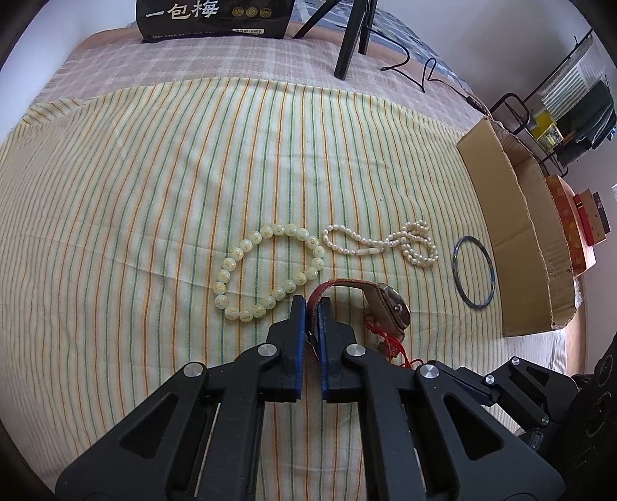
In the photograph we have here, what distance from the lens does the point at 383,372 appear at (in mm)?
66

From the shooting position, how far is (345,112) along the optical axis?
20.7cm

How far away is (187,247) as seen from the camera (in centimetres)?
12.5

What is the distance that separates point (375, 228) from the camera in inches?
6.47

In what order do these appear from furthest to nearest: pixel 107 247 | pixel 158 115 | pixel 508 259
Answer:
pixel 508 259 > pixel 158 115 > pixel 107 247

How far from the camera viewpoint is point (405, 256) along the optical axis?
0.539ft

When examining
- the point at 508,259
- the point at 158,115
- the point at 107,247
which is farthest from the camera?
the point at 508,259

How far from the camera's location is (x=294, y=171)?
163 millimetres

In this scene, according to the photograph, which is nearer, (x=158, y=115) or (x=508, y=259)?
(x=158, y=115)

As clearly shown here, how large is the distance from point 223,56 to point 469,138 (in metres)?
0.32

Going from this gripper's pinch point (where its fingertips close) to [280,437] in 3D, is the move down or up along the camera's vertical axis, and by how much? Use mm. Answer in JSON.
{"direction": "down", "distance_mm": 77}

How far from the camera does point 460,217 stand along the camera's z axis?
0.20m

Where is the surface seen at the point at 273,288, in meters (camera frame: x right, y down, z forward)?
(-0.021, 0.026, 0.132)

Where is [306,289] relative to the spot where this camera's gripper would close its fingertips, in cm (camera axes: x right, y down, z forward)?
(-0.1, -0.8, 0.7)

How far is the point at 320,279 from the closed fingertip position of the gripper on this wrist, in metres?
0.02

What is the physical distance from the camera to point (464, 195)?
21.8 cm

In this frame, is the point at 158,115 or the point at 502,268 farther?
the point at 502,268

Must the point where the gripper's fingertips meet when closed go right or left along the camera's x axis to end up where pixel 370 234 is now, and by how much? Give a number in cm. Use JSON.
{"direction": "right", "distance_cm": 4.2}

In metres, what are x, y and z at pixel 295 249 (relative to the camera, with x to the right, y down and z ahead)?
(-0.009, 0.003, 0.144)

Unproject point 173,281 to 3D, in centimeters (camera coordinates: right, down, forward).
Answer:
(-7.6, 2.1, 11.6)

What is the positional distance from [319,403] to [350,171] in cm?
16.4

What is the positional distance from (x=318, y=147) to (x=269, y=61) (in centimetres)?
15.3

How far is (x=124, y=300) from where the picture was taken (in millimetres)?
103

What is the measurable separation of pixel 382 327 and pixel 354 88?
0.849 ft

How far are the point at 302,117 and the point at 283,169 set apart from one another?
64 millimetres

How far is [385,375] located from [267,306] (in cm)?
7.8

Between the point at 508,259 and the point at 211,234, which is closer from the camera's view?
the point at 211,234
